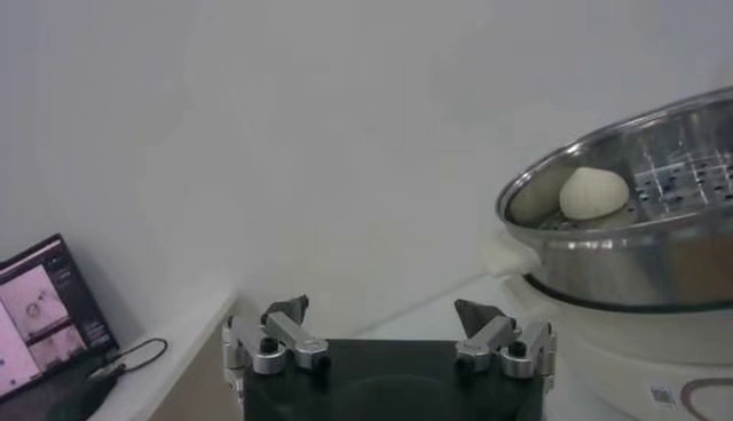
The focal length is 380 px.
1. Which object, point (323, 211) or the baozi seen at (592, 192), has more distance to the camera?
a: the baozi seen at (592, 192)
b: point (323, 211)
b: point (323, 211)
2. Are the camera and the steamer seen at (641, 239) separated by more than 200 millimetres?
a: No
b: Yes
b: Yes
3. If I'm looking through this camera, how far away is point (611, 215)?
a: 448 millimetres
b: 728 millimetres
a: 448 millimetres
4. In this picture, how far from the camera is point (320, 187)?
a: 183 millimetres
b: 708 millimetres
c: 359 millimetres
b: 708 millimetres
5. How far is point (611, 215) to the steamer seen at (641, 239)?
a: 552 millimetres
b: 205 millimetres
c: 907 millimetres
d: 336 millimetres
b: 205 millimetres
6. Which is the more faraway one, point (517, 179) or point (206, 30)?
a: point (517, 179)
b: point (206, 30)
b: point (206, 30)
7. How far does point (361, 163) lie from the point of view of this shot?
a: 105 millimetres
b: 198 millimetres
c: 697 millimetres
d: 371 millimetres
c: 697 millimetres
8. Less than 300 millimetres from the camera: is that where point (57, 191) is?
a: Yes
b: No
b: No
